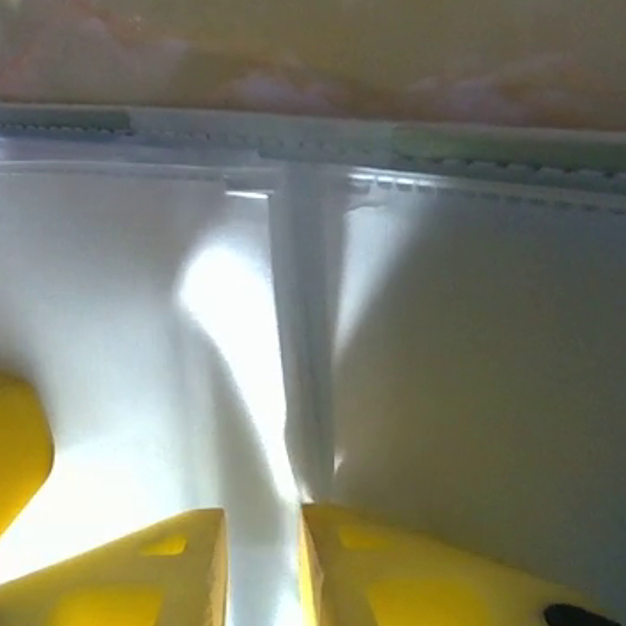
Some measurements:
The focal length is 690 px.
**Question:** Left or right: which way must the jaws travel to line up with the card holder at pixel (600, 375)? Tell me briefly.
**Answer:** right

